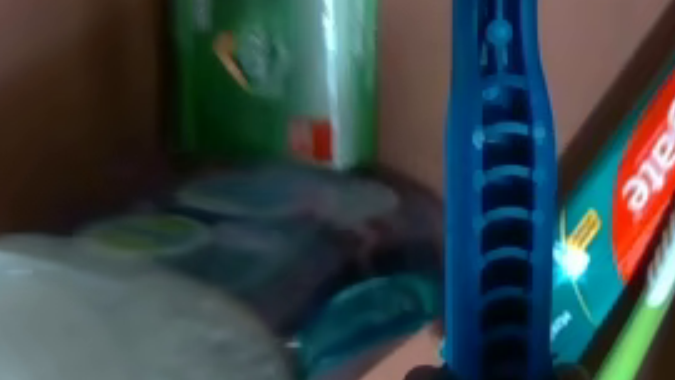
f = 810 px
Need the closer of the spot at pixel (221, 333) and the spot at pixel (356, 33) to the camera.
spot at pixel (221, 333)

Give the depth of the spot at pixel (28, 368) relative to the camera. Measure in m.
0.134

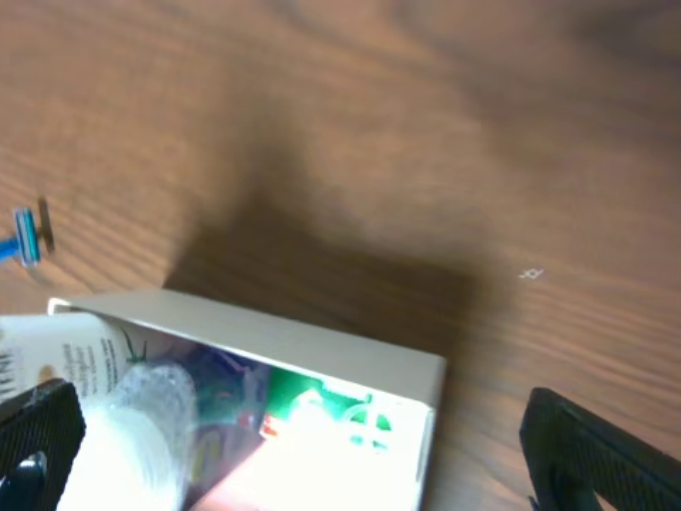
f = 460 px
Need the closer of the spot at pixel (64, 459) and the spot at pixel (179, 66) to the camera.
spot at pixel (64, 459)

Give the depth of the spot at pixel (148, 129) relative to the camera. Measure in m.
0.312

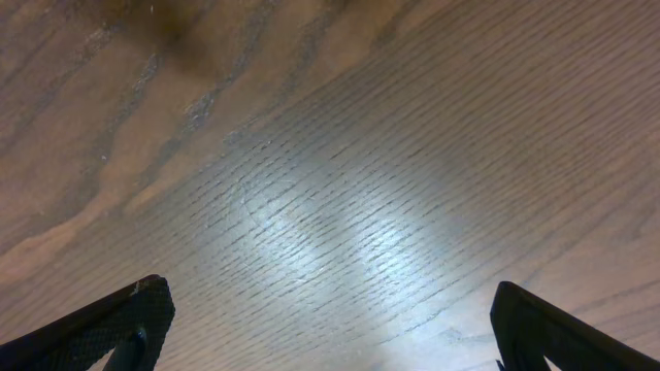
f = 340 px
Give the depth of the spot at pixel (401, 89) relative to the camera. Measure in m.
0.151

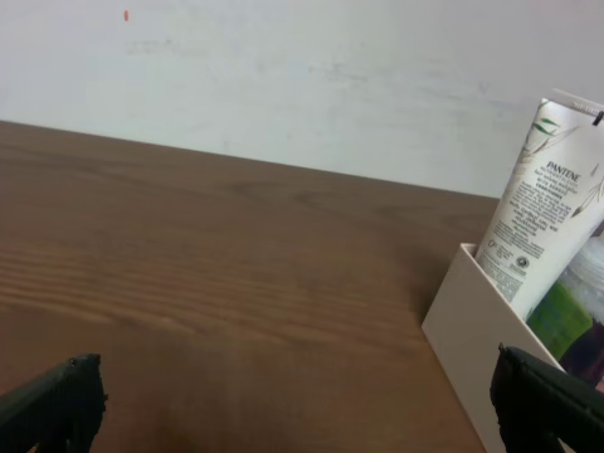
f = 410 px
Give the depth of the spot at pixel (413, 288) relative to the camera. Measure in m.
0.414

